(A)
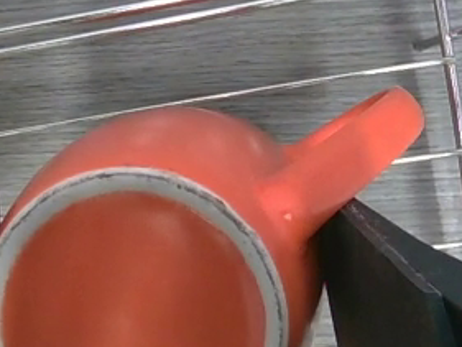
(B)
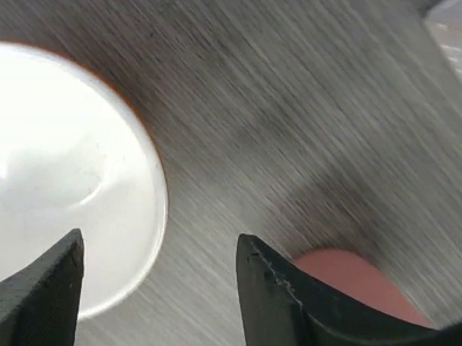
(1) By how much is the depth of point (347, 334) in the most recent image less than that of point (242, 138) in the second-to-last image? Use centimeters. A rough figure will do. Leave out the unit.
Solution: 7
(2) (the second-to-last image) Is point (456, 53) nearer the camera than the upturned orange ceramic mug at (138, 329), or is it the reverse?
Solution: upturned orange ceramic mug at (138, 329)
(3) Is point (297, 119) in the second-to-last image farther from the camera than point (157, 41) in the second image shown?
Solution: yes
